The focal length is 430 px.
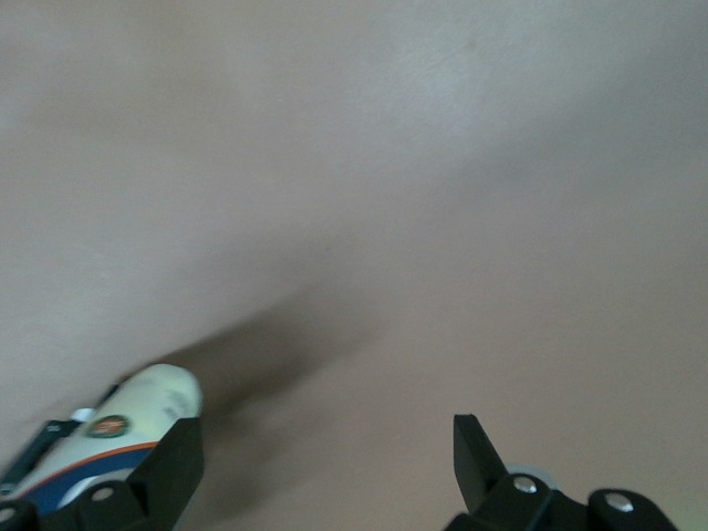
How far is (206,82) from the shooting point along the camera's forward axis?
0.36m

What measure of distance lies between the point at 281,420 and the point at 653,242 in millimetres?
406

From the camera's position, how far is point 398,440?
1.453ft

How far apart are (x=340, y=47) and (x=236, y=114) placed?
0.344 feet

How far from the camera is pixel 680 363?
443 millimetres

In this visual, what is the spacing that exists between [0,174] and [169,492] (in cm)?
37.5

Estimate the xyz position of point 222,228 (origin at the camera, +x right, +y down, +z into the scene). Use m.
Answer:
(-0.120, -0.035, 0.385)

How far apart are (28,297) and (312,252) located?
262 mm

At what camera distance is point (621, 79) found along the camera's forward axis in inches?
14.88

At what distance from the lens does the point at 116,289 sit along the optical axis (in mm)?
391

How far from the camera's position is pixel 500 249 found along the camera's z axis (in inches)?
15.97

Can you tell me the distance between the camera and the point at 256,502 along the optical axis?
447mm

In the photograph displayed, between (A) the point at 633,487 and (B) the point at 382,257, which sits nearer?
(B) the point at 382,257

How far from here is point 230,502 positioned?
0.45 meters

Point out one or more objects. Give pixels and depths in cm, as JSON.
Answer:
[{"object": "can", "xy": [134, 415], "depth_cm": 31.7}]

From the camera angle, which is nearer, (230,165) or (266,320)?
(230,165)

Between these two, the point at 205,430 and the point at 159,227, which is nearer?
the point at 159,227

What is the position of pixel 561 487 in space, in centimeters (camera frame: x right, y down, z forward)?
(22.5, 24.2, 46.6)
